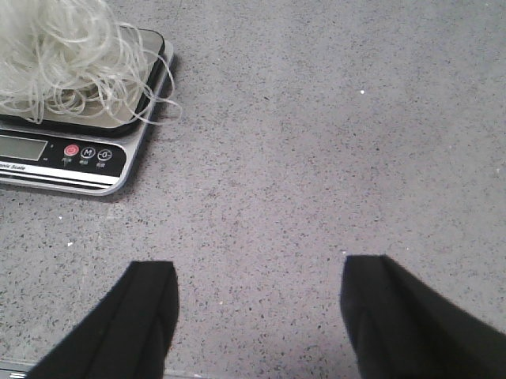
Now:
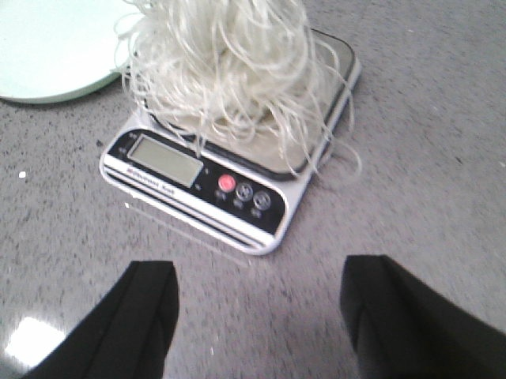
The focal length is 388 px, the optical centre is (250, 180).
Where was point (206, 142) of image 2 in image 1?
[43, 120]
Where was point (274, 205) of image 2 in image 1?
[116, 155]
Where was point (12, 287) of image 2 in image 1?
out of view
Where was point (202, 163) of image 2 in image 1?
[46, 141]
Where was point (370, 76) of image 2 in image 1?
[189, 57]
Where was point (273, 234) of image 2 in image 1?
[119, 176]
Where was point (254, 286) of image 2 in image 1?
[113, 222]
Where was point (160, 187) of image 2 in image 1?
[11, 167]
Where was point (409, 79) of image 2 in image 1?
[220, 53]
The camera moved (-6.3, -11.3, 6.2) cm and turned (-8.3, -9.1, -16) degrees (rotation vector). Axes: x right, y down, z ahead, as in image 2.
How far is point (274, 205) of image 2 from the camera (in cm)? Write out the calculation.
Same point in image 1: (116, 155)
Lens distortion: small
With the camera's turn undone = (116, 155) rotated by (8.3, 9.1, 16) degrees = (198, 73)
Parallax in y = 73 - 205 = -132 px
Pixels from centre = 73 - 180 = -107 px
Depth = (focal length * move down - pixels from centre * move ahead) / parallax = (388 * (-11.3) - (-107) * 6.2) / (-132) = (-4384.4 - (-663.4)) / (-132) = -3721 / (-132) = 28.2 cm
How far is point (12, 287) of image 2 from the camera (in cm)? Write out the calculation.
Same point in image 1: out of view, so can't triangulate
Depth by eye: about 27.1 cm
